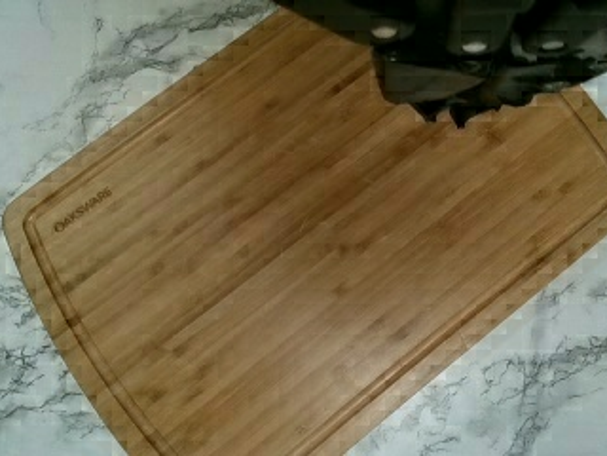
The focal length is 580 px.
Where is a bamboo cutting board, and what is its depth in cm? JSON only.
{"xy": [310, 247], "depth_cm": 42.6}
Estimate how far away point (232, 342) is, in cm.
41.5
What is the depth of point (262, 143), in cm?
44.6
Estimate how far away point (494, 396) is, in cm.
41.4
